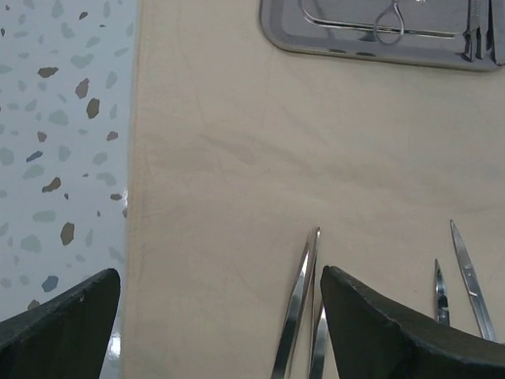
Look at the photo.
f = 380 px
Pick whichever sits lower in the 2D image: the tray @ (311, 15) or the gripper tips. the gripper tips
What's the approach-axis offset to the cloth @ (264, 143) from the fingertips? approx. 19.6 cm
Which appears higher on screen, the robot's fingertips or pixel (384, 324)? the robot's fingertips
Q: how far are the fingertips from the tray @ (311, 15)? approx. 31.3 cm
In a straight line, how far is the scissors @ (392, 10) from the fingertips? approx. 34.4 cm
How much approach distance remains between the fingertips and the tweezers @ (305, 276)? approx. 9.4 cm
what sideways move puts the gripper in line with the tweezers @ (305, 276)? 6.3 cm right
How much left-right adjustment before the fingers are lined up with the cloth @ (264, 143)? 3.1 cm right
